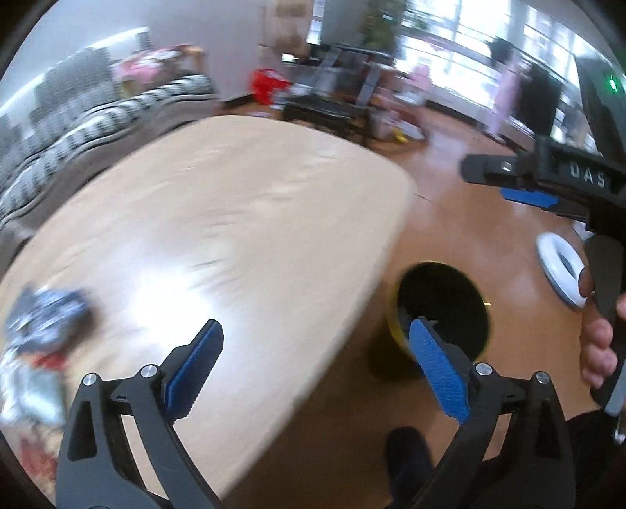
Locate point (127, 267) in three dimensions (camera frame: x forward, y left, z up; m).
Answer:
(0.204, 0.204, -0.015)

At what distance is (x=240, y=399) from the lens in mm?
143

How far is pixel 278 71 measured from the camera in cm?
188.6

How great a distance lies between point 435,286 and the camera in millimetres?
516

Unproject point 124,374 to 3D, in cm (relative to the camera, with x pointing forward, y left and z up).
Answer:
(13.6, 16.1, -10.3)

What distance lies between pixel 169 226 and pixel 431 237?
2.997 feet

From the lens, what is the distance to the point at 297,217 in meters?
0.26

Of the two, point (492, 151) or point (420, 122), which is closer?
point (420, 122)

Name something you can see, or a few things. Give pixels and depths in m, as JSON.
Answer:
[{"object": "pale wooden counter", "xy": [219, 219], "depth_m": 0.254}, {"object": "black bin", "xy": [446, 309], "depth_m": 0.523}]

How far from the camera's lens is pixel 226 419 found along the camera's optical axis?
13.2cm

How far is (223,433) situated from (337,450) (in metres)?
0.47

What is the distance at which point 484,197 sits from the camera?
1161 millimetres

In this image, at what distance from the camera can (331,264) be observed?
0.739ft

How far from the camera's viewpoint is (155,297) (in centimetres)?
18.7

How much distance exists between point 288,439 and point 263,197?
1.748 ft

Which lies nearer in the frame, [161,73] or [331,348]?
[331,348]

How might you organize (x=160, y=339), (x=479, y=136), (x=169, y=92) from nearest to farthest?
(x=160, y=339) < (x=169, y=92) < (x=479, y=136)

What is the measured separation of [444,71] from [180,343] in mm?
3552
